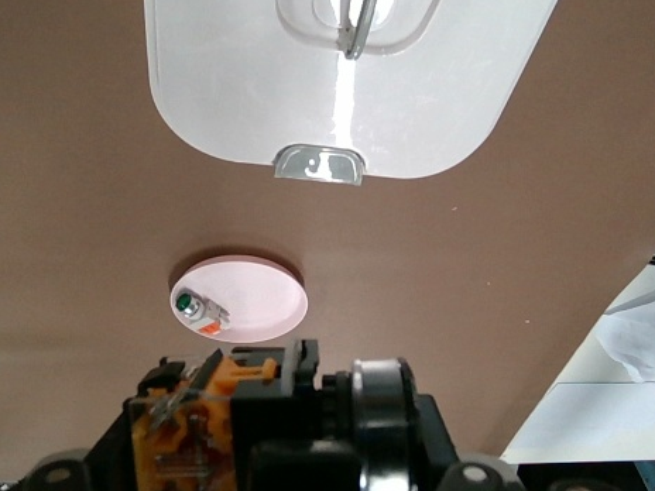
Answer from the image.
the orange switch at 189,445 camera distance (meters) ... 0.122
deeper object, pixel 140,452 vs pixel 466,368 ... pixel 466,368
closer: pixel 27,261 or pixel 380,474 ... pixel 380,474
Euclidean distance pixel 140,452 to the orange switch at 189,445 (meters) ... 0.012
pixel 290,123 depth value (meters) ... 0.366
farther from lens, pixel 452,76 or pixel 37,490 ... pixel 452,76
